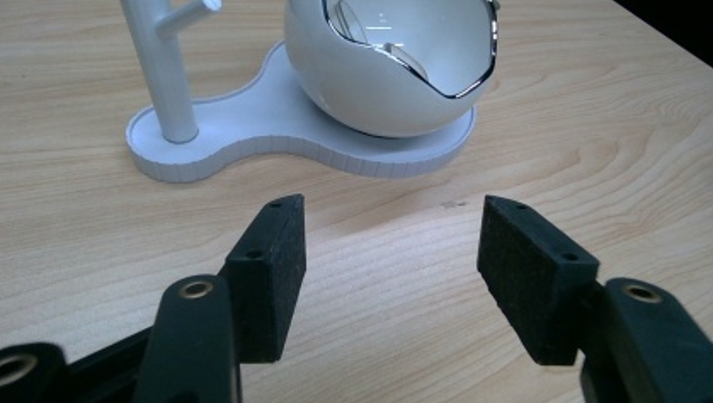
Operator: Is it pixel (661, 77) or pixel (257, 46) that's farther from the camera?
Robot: pixel (661, 77)
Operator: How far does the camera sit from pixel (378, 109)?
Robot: 20.1 cm
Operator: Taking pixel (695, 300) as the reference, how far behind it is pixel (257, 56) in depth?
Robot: 6.8 cm
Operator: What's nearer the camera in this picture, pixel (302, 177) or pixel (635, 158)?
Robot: pixel (302, 177)
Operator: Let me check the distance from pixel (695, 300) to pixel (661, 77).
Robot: 30.9 cm
